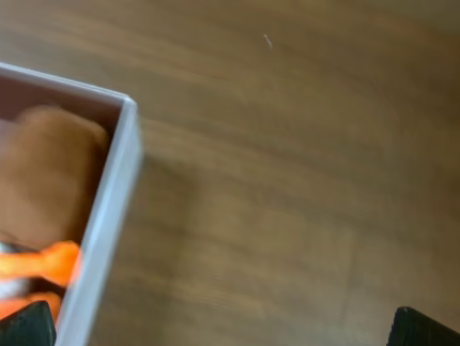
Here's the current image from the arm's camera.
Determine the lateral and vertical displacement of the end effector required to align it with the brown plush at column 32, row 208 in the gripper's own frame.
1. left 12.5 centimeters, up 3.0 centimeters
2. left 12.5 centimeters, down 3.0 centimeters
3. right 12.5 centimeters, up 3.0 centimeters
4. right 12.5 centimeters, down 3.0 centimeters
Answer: 2
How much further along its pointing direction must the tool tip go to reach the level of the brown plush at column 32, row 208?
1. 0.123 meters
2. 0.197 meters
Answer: 1
